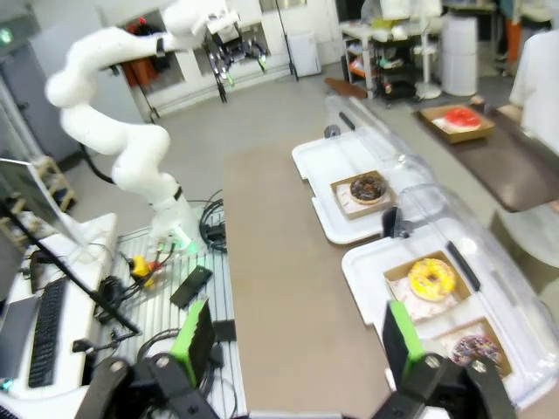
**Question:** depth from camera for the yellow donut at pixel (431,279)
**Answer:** Close to 57.4 centimetres.

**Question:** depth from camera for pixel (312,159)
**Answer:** Close to 99.9 centimetres.

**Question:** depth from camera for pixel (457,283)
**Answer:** Close to 55.5 centimetres.

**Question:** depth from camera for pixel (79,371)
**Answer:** Close to 70.0 centimetres.

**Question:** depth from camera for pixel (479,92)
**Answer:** Close to 295.4 centimetres.

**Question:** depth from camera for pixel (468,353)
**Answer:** Close to 43.9 centimetres.

